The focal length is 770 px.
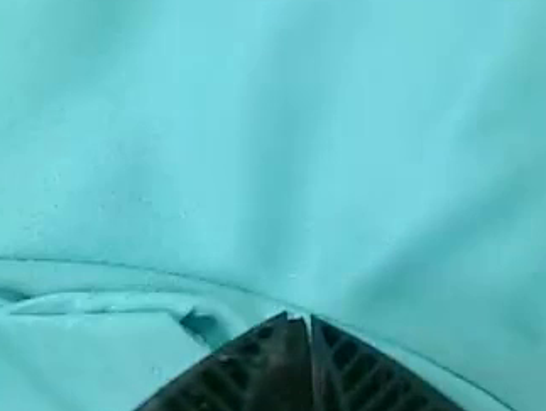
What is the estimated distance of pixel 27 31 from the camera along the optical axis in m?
0.157

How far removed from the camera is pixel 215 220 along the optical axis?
0.161 meters

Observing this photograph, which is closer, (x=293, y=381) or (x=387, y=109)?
(x=293, y=381)

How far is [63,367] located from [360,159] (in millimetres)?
73

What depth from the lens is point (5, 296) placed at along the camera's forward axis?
157mm

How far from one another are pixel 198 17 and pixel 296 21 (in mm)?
20

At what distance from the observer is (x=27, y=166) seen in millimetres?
157

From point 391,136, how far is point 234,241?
0.129ft

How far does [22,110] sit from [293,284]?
6.3cm

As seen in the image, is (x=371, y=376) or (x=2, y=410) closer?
(x=371, y=376)

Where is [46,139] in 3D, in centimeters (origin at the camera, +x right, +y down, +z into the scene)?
(-4.4, -1.3, 15.8)

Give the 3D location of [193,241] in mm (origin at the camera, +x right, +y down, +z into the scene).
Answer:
(-16, 7, 161)

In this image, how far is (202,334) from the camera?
0.529 feet

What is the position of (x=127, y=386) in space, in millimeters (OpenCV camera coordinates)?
(-29, 37, 159)

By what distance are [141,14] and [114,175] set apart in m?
0.033

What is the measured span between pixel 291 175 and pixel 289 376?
51 mm

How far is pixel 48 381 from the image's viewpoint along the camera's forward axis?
0.522 feet

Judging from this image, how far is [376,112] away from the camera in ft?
0.525

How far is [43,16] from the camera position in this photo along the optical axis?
0.157m

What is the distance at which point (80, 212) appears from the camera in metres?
0.158

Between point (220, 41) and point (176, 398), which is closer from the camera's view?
point (176, 398)
